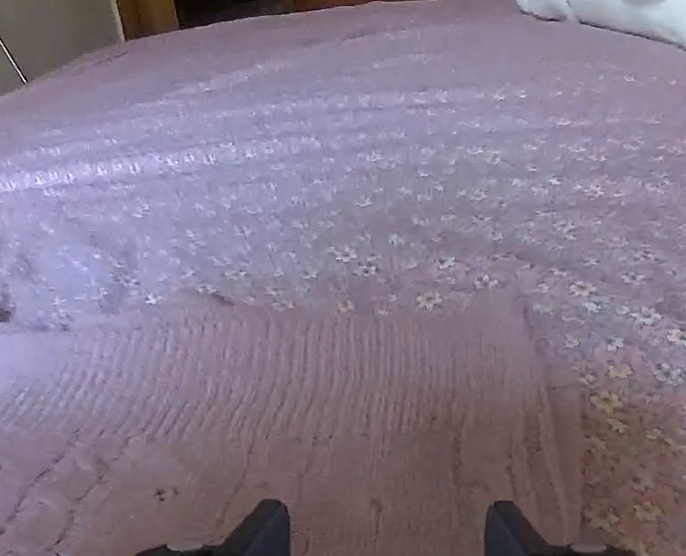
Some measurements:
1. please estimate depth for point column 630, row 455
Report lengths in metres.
about 0.21 metres
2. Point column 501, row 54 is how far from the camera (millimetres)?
about 744 millimetres
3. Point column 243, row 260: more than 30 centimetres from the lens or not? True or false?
true
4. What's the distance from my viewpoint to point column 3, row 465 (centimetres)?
about 25 centimetres
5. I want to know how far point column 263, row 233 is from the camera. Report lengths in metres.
about 0.40 metres
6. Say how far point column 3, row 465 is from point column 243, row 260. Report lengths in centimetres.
about 18 centimetres
